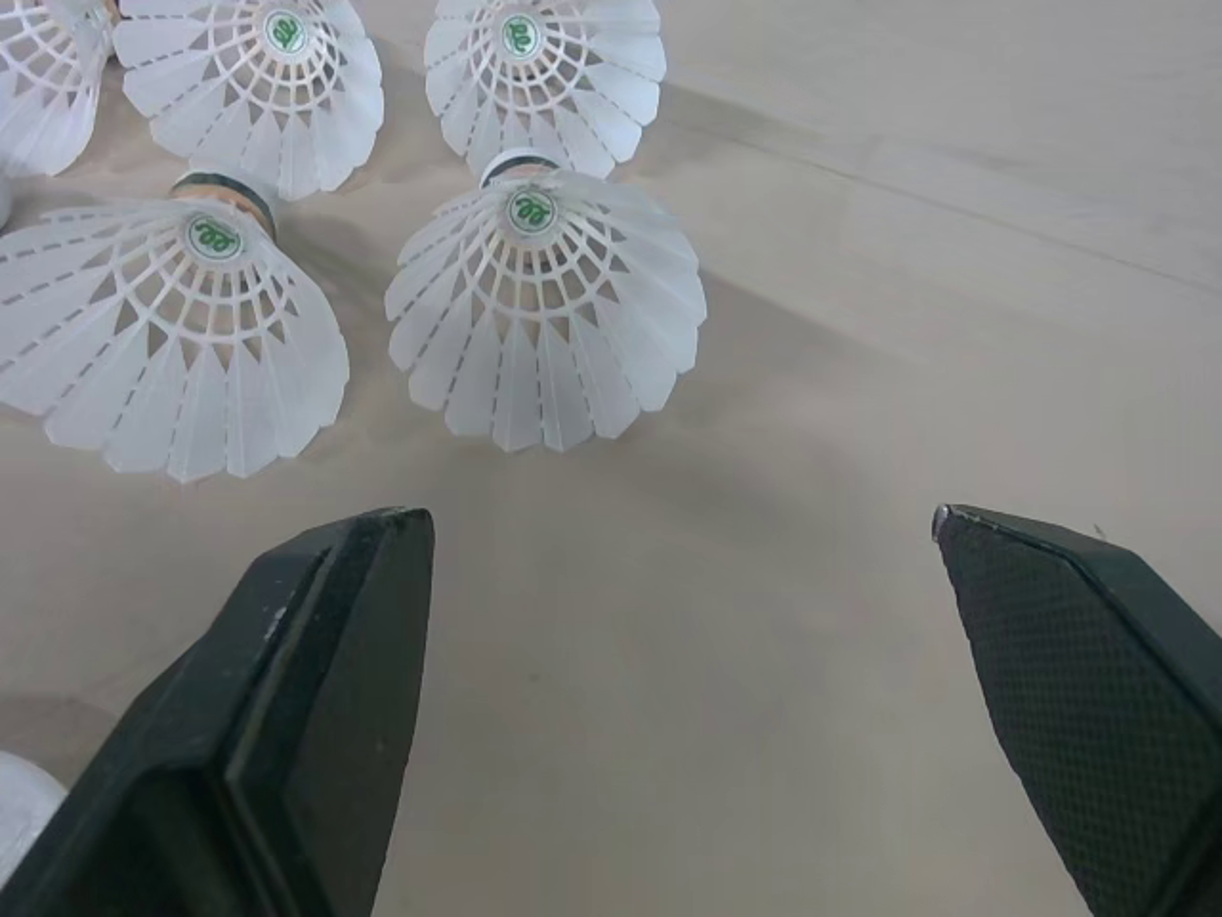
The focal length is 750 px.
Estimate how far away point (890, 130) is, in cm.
24.0
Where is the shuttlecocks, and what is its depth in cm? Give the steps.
Position in the image: (545, 308)
Edges: (397, 265), (694, 359)
Span in pixels = √((694 − 397)² + (359 − 265)²) = 312 px
Real span ≈ 7.0 cm
Depth = focal length × real span ÷ span in pixels = 750 × 7.0 ÷ 312 = 16.8 cm
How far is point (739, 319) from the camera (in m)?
0.19
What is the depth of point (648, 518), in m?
0.16
